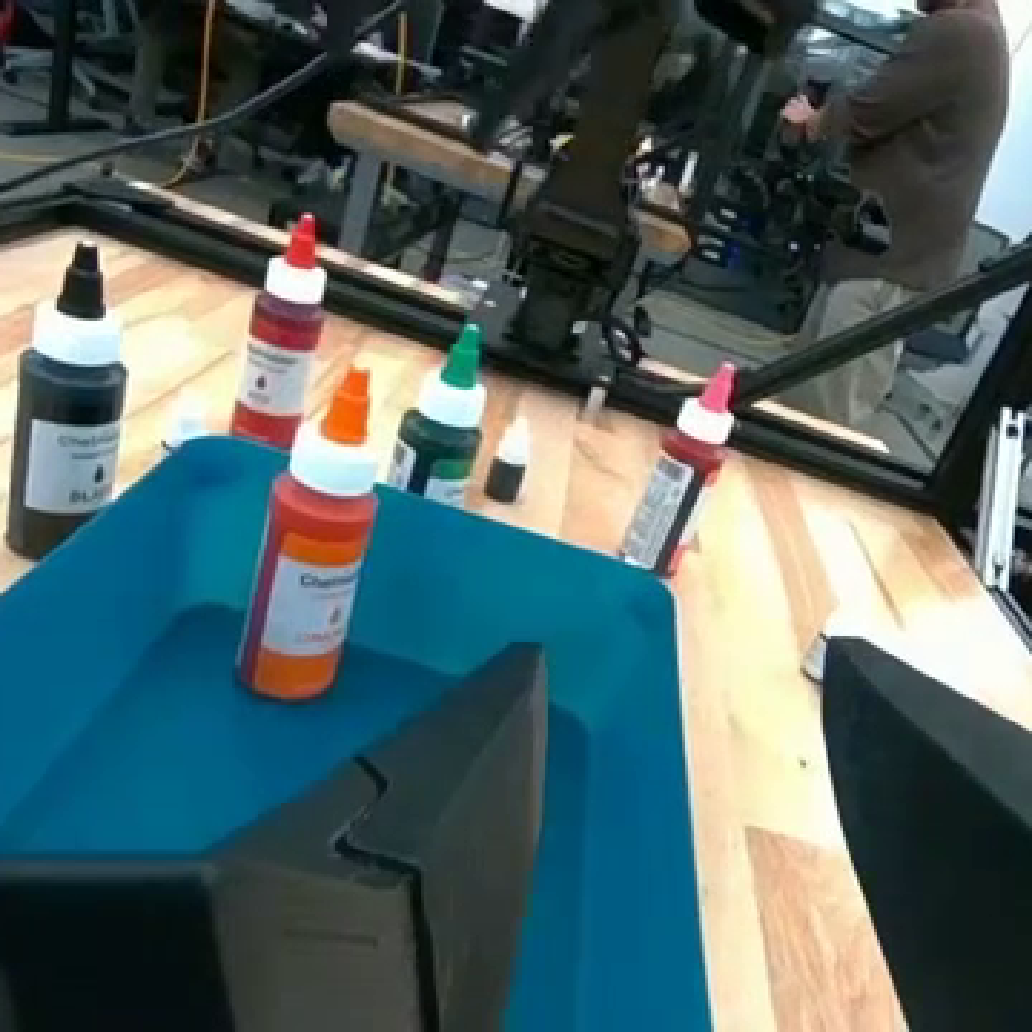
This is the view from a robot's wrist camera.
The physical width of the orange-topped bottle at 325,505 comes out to 31 millimetres.
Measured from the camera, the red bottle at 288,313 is 443 millimetres away.
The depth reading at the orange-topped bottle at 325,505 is 296 millimetres.
